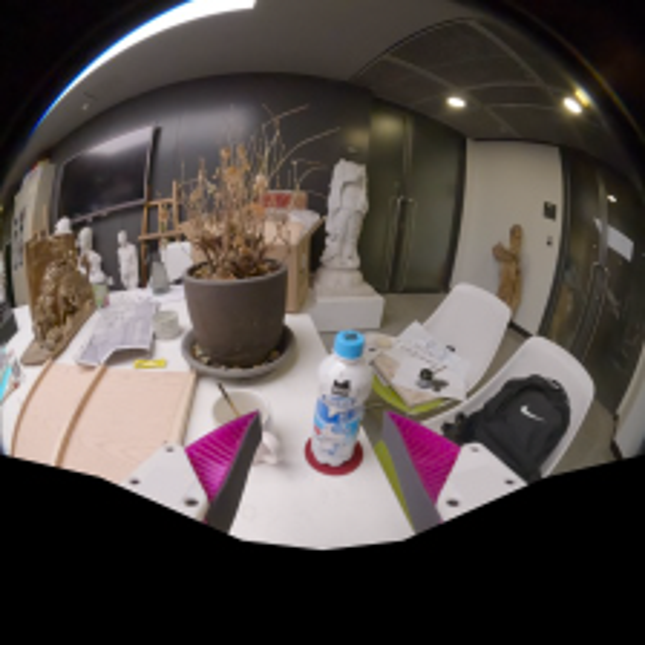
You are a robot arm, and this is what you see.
Query: Give the depth of the round red coaster located at <332, 470> relative to the camera. In metres, please. Tell me briefly.
Result: The camera is 0.32 m from the round red coaster located at <332, 470>.
Query: How far does the round red coaster located at <332, 470> sit from the white tabletop located at <289, 496>? In metres, please. Tell me briefly.
Result: I'd say 0.08 m.
Query: Determine the additional camera distance of the spot at <361, 240> over the black fabric bag located at <519, 427>. In metres, please. Tell me briefly.
Result: The spot at <361, 240> is 2.52 m farther back.
Query: When you look at this picture and think about how far things are from the camera, which would you say is nearer, the spot at <528, 286> or the white tabletop located at <289, 496>? Tell me briefly.
Result: The white tabletop located at <289, 496> is closer.
Query: how far past the blue-and-white label located at <338, 404> is the spot at <185, 413>, depth-wise
In metres, please. Tell me briefly.
Result: About 0.11 m further away.
Query: Work out how far the spot at <439, 220> is from the camera's viewpoint. In metres, please. Tell me briefly.
Result: I'd say 3.16 m.
Query: Is the spot at <390, 286> at a shallower depth than the spot at <355, 312>?
Result: nope
